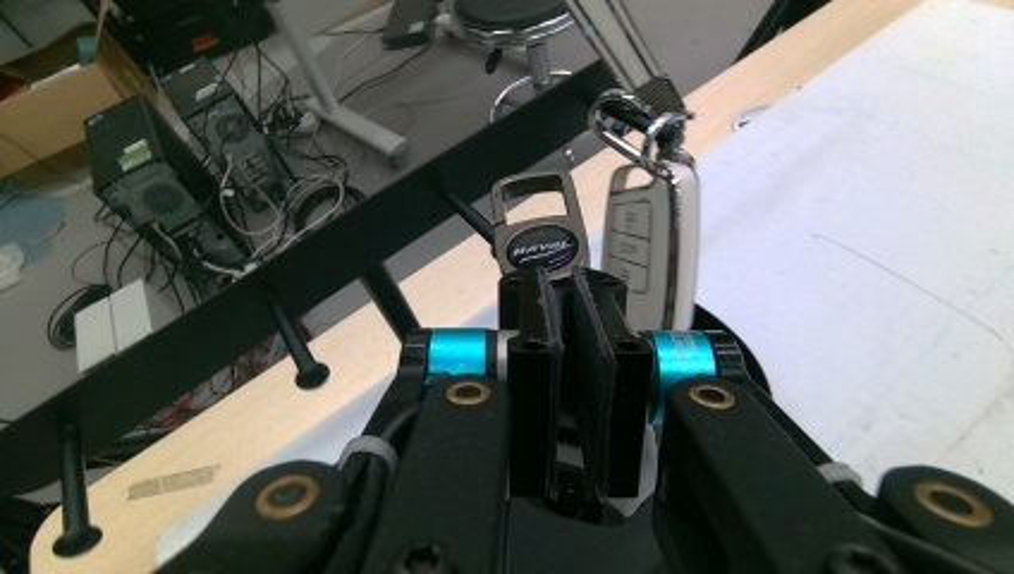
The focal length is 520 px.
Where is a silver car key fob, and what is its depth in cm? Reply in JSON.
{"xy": [654, 209], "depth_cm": 17.7}
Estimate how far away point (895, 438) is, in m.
0.270
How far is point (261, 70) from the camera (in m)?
1.951
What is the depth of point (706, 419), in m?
0.065
